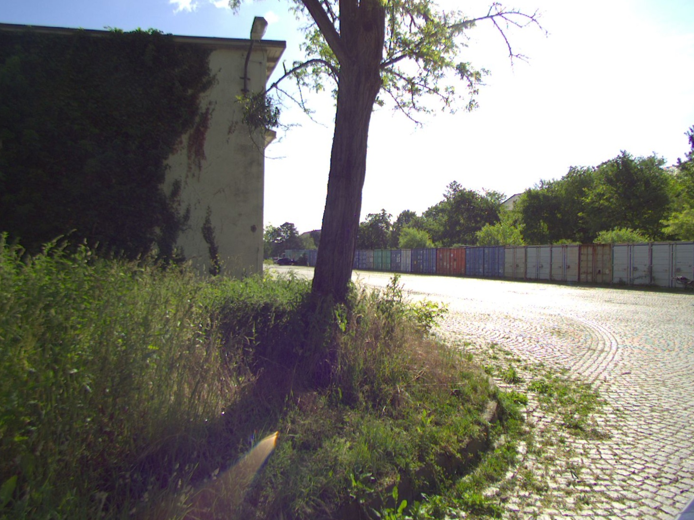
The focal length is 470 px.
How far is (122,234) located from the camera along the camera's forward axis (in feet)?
29.2

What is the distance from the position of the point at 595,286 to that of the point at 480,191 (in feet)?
173

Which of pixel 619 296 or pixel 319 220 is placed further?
pixel 619 296

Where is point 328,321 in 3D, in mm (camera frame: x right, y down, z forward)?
(-195, 615, 4915)

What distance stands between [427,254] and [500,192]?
3393 cm

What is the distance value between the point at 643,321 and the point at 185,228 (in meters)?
11.1

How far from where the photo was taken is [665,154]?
2713 inches

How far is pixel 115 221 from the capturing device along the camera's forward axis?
8902 millimetres

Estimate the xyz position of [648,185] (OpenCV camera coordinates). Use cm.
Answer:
(3026, -725, 4890)

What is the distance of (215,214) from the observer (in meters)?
9.65

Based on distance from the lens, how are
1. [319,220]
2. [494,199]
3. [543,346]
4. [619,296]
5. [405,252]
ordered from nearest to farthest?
[319,220] < [543,346] < [619,296] < [405,252] < [494,199]

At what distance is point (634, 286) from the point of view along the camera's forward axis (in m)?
27.7

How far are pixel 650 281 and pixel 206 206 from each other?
27.2m

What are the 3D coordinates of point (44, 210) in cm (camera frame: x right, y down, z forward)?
(-549, -86, 840)

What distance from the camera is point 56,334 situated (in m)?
3.38

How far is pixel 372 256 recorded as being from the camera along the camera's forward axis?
62375mm

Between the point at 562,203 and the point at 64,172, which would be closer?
the point at 64,172

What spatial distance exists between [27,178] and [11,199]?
51 cm

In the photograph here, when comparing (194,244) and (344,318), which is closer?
(344,318)

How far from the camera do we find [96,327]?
3230mm

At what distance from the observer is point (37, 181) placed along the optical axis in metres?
8.19

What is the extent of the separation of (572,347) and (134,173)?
862 cm

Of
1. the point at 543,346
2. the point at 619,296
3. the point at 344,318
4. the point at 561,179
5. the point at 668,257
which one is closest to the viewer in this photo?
the point at 344,318
